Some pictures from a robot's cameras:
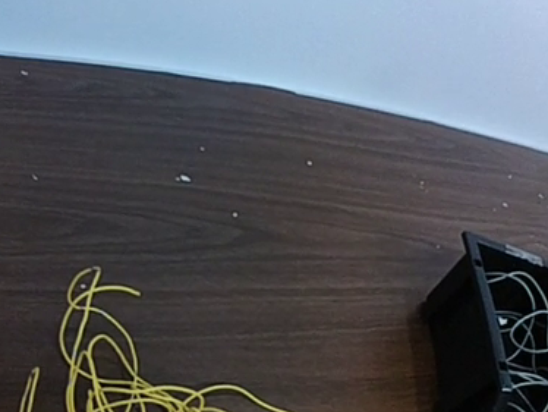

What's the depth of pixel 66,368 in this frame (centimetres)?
Maybe 26.7 cm.
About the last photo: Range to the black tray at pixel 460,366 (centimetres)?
It's about 32.5 cm away.
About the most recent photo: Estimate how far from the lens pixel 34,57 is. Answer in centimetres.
Estimated at 50.4 cm.
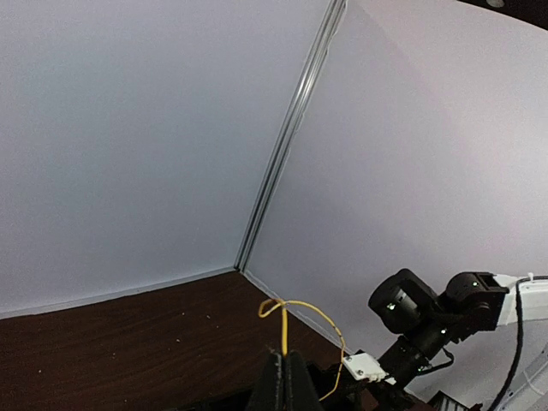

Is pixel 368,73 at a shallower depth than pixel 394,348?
no
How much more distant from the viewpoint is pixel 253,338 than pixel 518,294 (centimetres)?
Depth difference is 34.0 cm.
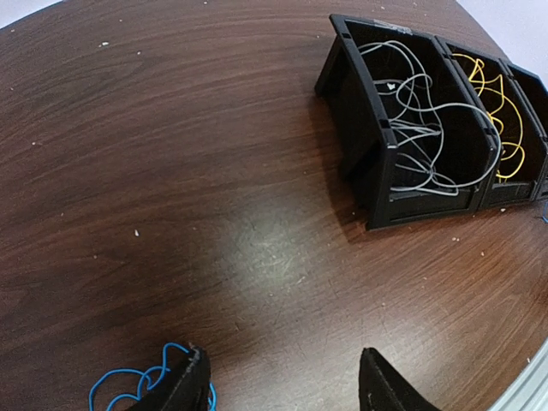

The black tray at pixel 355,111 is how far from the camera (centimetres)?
21.4 cm from the camera.
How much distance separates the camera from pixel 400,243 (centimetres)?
23.4 cm.
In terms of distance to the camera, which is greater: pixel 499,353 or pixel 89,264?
That's pixel 499,353.
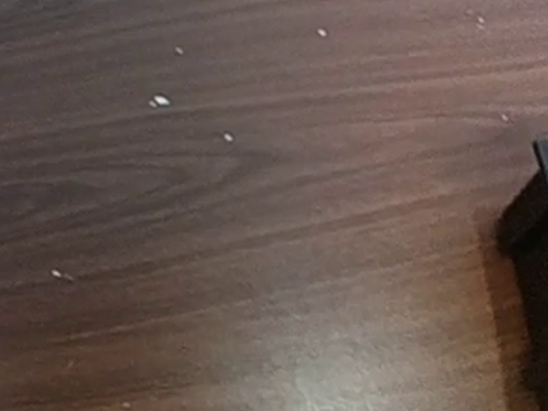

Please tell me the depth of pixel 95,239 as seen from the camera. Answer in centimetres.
It's roughly 37.8 cm from the lens.
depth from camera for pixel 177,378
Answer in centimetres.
Approximately 34.6 cm.
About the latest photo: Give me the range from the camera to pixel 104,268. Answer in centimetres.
It's about 37.0 cm away.
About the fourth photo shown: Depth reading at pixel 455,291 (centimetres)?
Looks like 38.8 cm.
